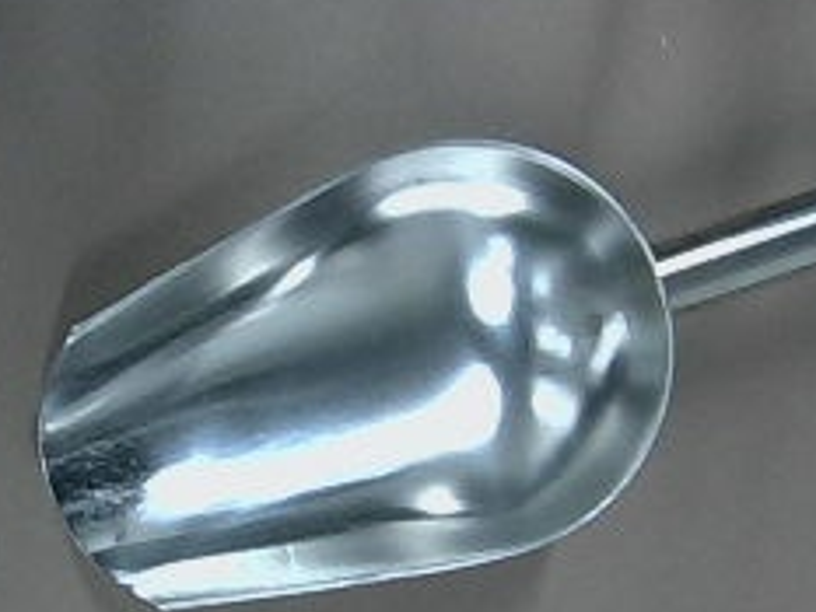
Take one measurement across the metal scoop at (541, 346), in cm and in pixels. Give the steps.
True size ~ 9.2 cm
Opposite edges: (440, 144), (615, 495)
Size in pixels = sqrt((615 - 440)**2 + (495 - 144)**2) = 392 px
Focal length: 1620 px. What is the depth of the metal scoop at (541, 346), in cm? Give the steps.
Depth = focal length * true size / size in pixels = 1620 * 9.2 / 392 = 38.0 cm
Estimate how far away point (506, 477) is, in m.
0.39
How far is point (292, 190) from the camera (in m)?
0.41
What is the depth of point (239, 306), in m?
0.38
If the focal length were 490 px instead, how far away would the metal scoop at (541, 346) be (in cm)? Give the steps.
Depth = focal length * true size / size in pixels = 490 * 9.2 / 392 = 11.5 cm
